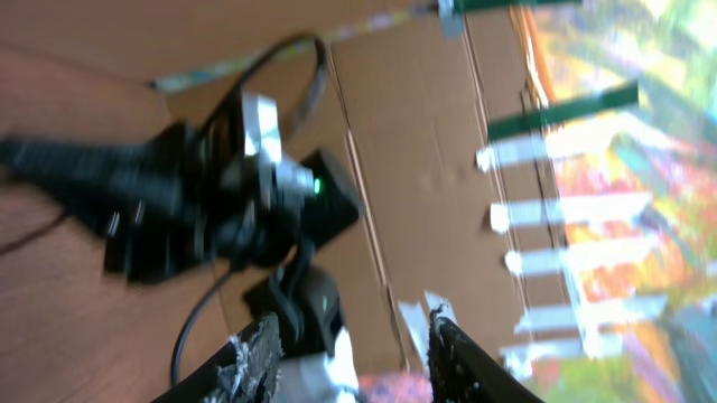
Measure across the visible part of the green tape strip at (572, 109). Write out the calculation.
True size ≈ 31.6 cm
Edge pixels: (489, 133), (638, 91)
Size in pixels = √((638 − 489)² + (133 − 91)²) = 155 px
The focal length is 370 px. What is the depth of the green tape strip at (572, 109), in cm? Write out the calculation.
Depth = focal length × true size ÷ size in pixels = 370 × 31.6 ÷ 155 = 75.4 cm
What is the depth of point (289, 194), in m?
0.256
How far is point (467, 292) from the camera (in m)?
0.855
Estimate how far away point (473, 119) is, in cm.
81.7
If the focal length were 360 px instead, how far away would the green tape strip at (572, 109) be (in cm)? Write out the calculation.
Depth = focal length × true size ÷ size in pixels = 360 × 31.6 ÷ 155 = 73.4 cm
